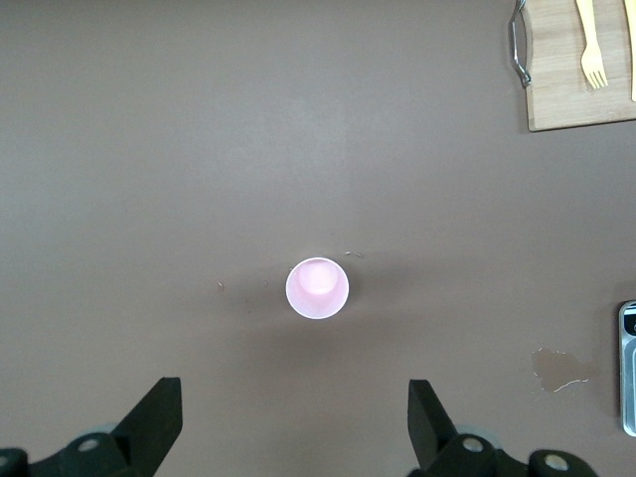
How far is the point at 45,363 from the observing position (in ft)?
1.84

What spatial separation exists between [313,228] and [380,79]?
0.22 m

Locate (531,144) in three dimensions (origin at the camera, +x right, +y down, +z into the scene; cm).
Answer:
(29.0, -13.6, 52.7)

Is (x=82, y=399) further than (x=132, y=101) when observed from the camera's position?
Yes

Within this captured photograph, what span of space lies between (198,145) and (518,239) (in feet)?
1.53

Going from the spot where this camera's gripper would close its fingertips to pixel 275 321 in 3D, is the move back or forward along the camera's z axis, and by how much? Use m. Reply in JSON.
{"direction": "forward", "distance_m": 0.392}

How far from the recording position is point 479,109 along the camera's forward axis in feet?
1.71

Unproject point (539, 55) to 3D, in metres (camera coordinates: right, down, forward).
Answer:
(0.290, -0.250, 0.508)

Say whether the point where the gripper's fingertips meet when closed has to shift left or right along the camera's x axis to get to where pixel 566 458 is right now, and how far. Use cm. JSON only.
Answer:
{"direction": "right", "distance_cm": 7.2}

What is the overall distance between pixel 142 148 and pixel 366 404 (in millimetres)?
487

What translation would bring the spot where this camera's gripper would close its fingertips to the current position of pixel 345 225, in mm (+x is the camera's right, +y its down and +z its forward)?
(44, -87, 376)

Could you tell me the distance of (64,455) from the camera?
0.10m

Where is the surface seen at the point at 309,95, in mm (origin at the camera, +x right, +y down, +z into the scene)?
(-16, -198, 518)

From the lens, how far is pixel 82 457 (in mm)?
100

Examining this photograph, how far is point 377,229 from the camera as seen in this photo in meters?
0.54

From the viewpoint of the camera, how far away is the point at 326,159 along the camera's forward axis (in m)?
0.53

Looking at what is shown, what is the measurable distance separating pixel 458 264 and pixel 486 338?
0.389ft

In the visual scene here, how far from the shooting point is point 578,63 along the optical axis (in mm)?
509

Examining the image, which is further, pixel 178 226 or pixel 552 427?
pixel 552 427

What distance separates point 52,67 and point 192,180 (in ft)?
0.77

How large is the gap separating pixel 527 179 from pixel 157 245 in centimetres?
52.6

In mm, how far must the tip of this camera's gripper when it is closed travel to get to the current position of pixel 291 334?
402

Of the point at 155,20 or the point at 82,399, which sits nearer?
the point at 155,20

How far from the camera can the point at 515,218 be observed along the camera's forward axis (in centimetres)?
54.0

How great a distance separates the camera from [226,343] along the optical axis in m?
0.56
